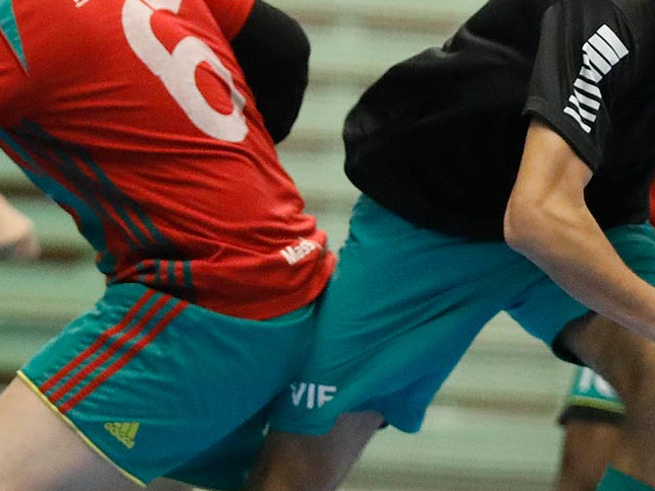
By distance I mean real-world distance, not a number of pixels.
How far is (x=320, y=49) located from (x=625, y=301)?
1510 cm

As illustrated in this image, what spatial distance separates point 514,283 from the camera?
22.4 ft

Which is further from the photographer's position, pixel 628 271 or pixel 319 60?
pixel 319 60

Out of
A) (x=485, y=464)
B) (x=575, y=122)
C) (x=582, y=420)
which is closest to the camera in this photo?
(x=575, y=122)

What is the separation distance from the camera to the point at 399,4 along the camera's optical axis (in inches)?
835

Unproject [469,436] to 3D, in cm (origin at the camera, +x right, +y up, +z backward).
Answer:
(69, -93, -2091)

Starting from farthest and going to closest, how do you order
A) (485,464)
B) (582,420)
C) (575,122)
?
(485,464) → (582,420) → (575,122)

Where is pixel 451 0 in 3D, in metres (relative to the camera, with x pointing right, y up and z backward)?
(0.61, 1.21, -21.24)

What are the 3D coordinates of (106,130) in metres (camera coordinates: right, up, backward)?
(-0.32, 0.17, -6.21)

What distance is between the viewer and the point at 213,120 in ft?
20.8

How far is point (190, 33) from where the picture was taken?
638 centimetres

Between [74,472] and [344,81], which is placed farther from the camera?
[344,81]

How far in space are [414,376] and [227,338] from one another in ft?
1.93

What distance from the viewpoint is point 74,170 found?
20.7ft

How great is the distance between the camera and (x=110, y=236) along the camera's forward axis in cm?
649

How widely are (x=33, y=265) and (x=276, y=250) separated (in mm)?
14464

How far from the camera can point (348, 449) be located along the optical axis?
267 inches

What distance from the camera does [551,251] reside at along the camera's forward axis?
5.85m

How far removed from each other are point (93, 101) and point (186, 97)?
0.55 feet

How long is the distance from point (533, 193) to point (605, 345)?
101cm

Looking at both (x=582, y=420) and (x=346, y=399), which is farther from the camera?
(x=582, y=420)

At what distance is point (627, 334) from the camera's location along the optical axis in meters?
6.75

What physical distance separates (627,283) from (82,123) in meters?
0.85
